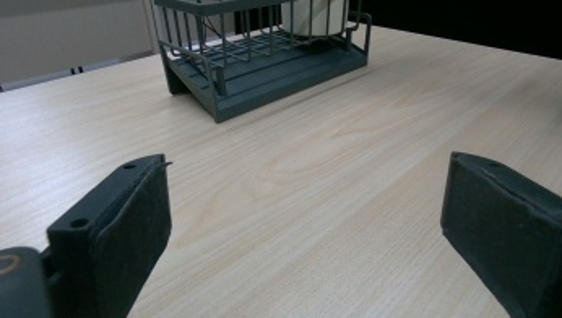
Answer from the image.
What distance separates the point at (307,163) from the point at (155,80) in centimetres? Number only. 25.6
depth from camera for the point at (348,268)
(Unit: centimetres) Number only. 18.5
The point at (142,62) and the point at (69,307): which is further from the camera? point at (142,62)
How far is the point at (86,154) from where the picture was taken in centimetres? Number only. 28.4
